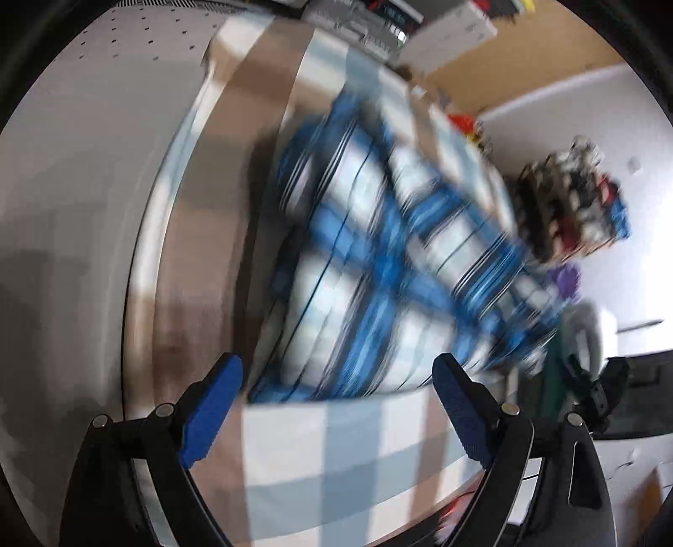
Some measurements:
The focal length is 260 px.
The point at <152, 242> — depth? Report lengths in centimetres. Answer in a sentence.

From where the picture was taken, the point at <152, 242> is about 10.7 centimetres away.

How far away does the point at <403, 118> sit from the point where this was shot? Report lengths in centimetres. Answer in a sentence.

The estimated depth of the point at <403, 118> from the camera is 26.0 centimetres.

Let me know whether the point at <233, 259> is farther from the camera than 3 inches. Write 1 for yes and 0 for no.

1

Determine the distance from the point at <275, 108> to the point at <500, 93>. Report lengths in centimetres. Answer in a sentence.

A string stretched from the point at <275, 108> to the point at <500, 93> would measure 213.7 centimetres.

